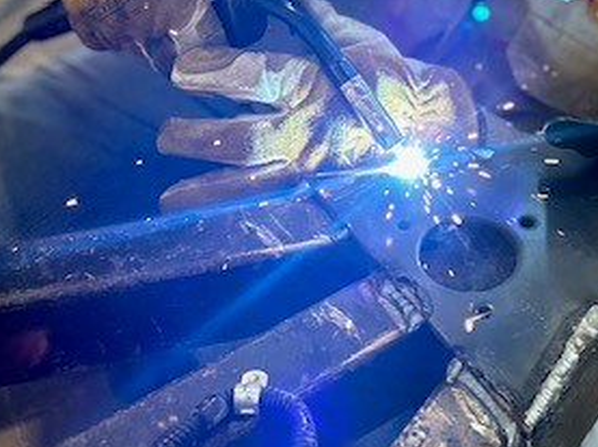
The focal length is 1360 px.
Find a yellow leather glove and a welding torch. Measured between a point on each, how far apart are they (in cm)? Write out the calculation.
Yellow leather glove: pixel (305, 109), depth ~ 94.0 cm
Welding torch: pixel (331, 57), depth ~ 92.0 cm
Gap across the image ~ 4.0 cm
Depth gap = 94.0 - 92.0 = 2.0 cm
Distance = sqrt(gap across the image**2 + depth gap**2) = sqrt(4.0**2 + 2.0**2) = 4.5 cm
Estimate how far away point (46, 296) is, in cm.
77.1
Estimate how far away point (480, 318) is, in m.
0.778
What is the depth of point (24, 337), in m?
0.793
